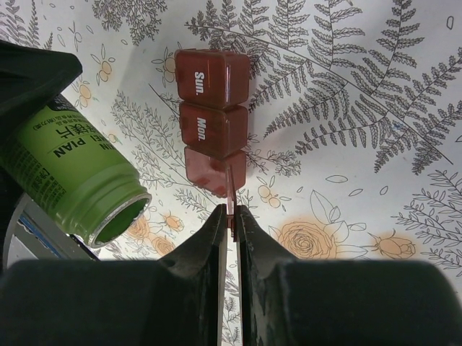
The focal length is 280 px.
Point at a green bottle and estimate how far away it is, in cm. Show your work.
Position in the image: (63, 162)
Opposite edges: (42, 207), (110, 143)
Span in the image = sqrt((110 - 42)^2 + (207 - 143)^2) = 93 px
Real span: about 4.7 cm
Depth = focal length * real span / span in the image = 280 * 4.7 / 93 = 14.2 cm
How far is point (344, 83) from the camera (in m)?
0.15
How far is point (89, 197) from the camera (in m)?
0.14
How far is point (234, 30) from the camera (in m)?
0.16
